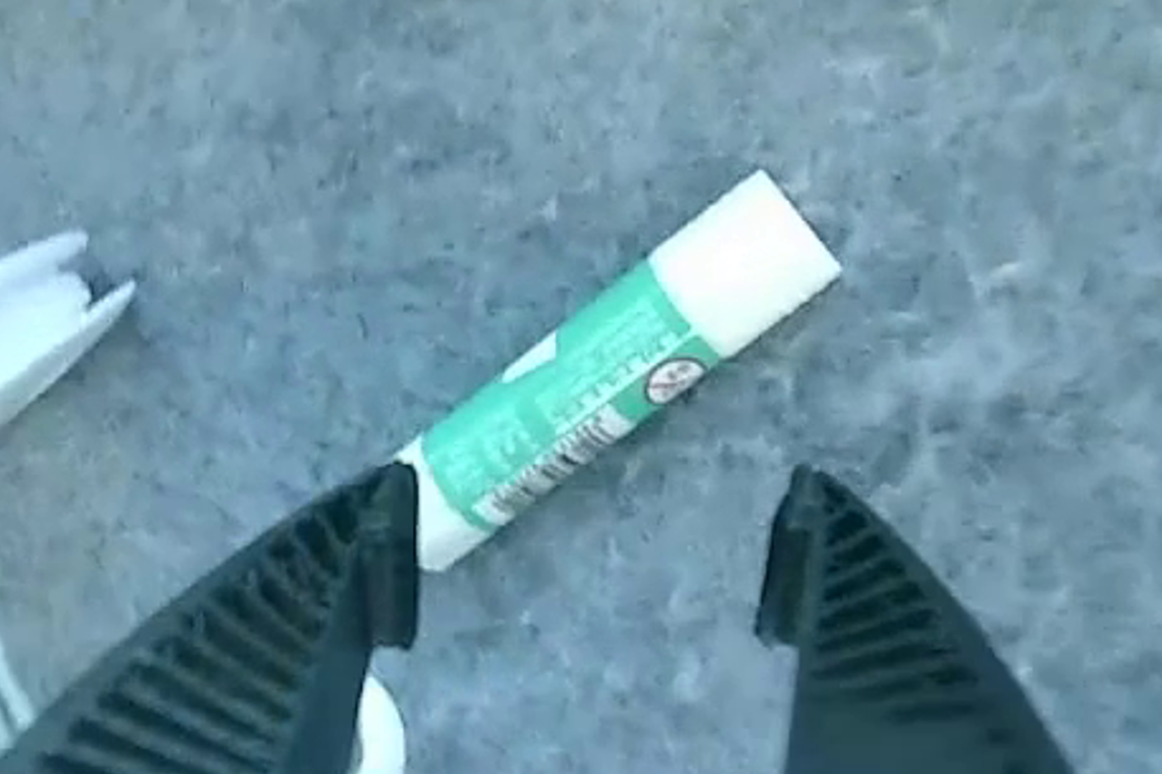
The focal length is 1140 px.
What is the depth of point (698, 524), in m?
0.180
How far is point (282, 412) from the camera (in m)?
0.216
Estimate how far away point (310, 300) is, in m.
0.218
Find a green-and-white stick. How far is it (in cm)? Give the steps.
Location: (617, 379)
Edges: (560, 323), (638, 426)
Apparent size = √((638 - 560)² + (426 - 323)²) = 129 px
Physical size ≈ 2.0 cm
Distance = focal length · physical size / apparent size = 1140 · 2.0 / 129 = 17.7 cm
